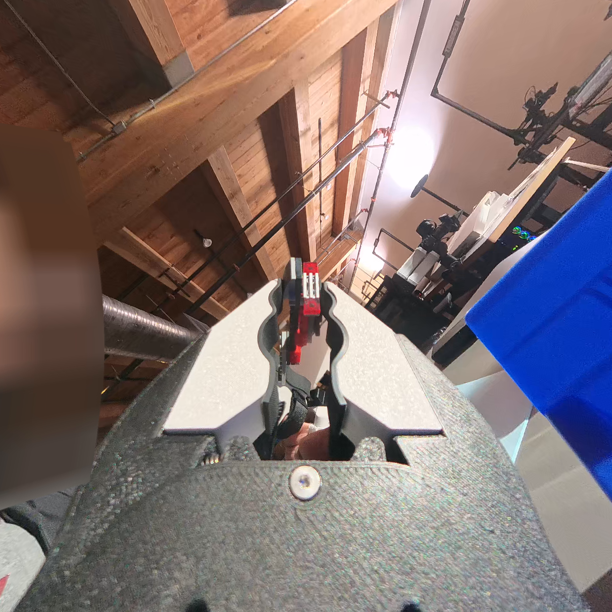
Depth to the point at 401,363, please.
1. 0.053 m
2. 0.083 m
2
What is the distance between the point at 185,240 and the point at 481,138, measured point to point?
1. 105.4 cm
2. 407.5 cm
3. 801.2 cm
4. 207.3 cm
2
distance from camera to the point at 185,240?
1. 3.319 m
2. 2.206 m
1
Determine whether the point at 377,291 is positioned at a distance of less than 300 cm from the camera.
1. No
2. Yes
2
